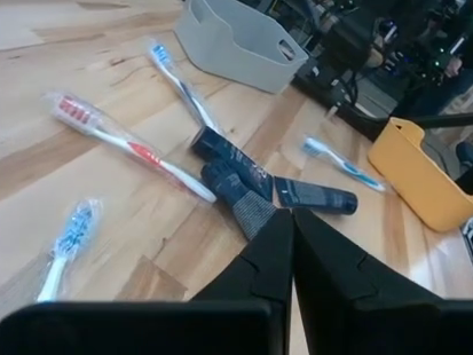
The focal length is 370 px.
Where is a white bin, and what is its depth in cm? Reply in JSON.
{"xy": [218, 34], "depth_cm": 51.8}
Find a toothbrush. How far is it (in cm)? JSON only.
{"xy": [315, 147], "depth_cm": 54.7}
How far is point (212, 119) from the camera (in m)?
0.455
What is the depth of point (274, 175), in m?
0.451
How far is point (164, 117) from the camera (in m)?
0.411
